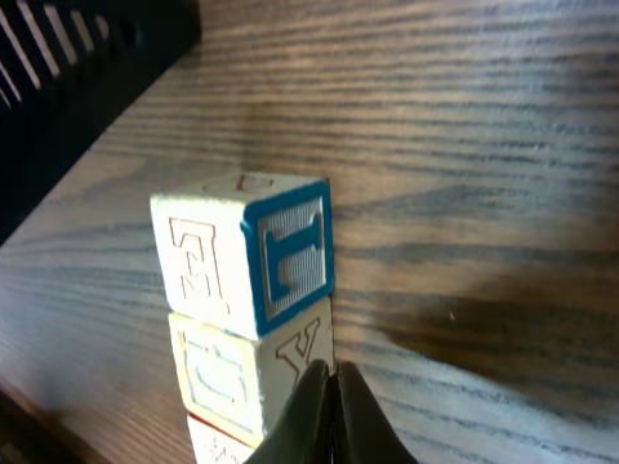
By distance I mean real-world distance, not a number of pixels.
Point (107, 137) and point (62, 76) sit about 6.5 centimeters from each other.
Point (493, 173) has a depth from the camera of 7.8 centimeters.
The range from the camera to point (107, 137) is 15.5 centimeters.
